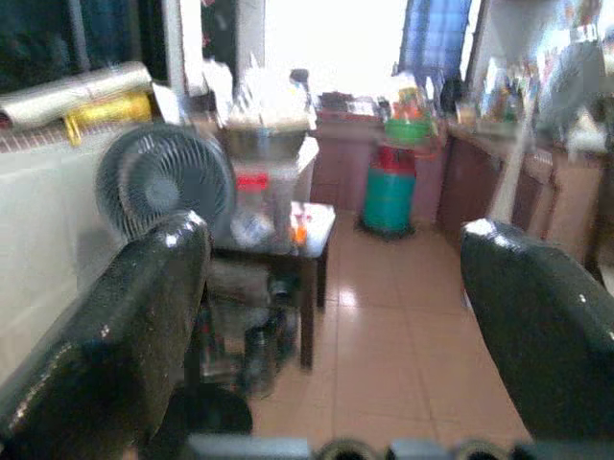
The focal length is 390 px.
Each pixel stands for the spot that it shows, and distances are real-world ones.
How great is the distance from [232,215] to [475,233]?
64.8 centimetres

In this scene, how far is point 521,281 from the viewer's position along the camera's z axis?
0.246 feet

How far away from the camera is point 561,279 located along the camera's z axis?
6.8 cm

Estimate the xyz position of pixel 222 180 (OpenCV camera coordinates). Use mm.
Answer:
(-150, -77, 687)

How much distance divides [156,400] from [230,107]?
106.2cm

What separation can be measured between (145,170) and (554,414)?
0.720m

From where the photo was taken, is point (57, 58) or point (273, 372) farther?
point (273, 372)

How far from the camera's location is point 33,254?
669mm

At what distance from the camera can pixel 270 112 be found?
0.982 m

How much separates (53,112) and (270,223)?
525mm

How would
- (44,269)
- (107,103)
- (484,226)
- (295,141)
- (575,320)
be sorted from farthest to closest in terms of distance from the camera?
(295,141) → (107,103) → (44,269) → (484,226) → (575,320)

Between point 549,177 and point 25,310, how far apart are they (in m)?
1.320

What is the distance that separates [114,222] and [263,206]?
1.276ft

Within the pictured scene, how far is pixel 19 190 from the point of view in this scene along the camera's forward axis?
632mm

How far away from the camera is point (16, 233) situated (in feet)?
2.081

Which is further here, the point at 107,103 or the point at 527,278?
the point at 107,103

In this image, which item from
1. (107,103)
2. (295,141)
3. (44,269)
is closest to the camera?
(44,269)

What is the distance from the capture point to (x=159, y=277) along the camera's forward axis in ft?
0.231

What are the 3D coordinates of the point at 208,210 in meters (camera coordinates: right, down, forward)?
(-0.176, -0.025, 0.696)

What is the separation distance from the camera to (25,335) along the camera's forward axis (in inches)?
26.25

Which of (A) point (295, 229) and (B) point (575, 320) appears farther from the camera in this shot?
(A) point (295, 229)

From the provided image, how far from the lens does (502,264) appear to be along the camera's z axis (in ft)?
0.268

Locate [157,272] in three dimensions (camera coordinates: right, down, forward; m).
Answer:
(-0.027, 0.009, 0.070)
